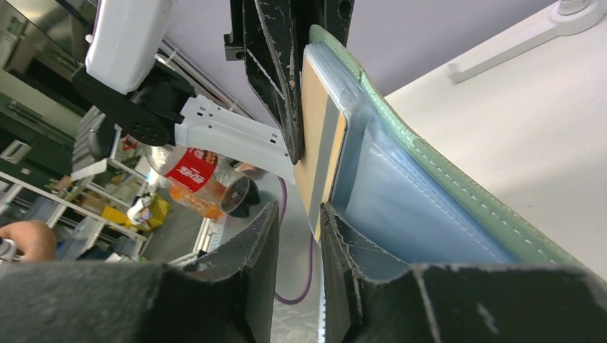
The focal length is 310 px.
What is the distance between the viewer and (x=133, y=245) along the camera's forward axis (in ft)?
10.90

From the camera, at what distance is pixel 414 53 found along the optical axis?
0.64 m

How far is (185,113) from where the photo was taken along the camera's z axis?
410 millimetres

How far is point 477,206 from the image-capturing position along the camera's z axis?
0.08 metres

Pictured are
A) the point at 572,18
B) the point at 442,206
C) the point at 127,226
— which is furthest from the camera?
the point at 127,226

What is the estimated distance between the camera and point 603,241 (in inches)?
12.06

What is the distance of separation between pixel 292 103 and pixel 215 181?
579 millimetres

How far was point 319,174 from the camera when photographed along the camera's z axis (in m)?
0.15

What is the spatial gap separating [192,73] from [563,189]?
69.4 centimetres

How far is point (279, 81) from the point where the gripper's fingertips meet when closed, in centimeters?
7.8

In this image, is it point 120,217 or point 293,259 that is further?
point 120,217

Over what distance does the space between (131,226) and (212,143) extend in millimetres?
3718

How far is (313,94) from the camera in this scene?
5.63 inches

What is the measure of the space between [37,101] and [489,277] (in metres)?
5.99

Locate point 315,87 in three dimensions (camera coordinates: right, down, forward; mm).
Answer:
(6, -38, 138)

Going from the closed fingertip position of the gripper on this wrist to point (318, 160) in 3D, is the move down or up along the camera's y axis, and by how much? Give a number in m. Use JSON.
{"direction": "up", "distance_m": 0.023}

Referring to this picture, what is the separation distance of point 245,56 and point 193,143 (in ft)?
0.84

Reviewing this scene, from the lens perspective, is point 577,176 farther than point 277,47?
Yes

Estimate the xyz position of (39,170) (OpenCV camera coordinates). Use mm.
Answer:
(-3735, -30, 4354)

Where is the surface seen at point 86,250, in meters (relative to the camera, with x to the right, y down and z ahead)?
(-2.077, 0.754, 2.963)

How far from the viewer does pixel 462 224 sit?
8.3cm

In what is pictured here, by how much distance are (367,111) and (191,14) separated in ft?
2.10

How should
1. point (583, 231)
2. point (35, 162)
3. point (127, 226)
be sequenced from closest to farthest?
point (583, 231) → point (127, 226) → point (35, 162)

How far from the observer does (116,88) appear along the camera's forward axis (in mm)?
364

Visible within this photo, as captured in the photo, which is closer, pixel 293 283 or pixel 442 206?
pixel 442 206

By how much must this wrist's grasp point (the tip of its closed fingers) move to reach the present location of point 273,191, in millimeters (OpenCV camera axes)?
(-67, 31, 609)

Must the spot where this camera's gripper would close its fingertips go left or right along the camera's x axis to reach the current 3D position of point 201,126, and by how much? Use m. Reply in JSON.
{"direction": "left", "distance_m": 0.131}
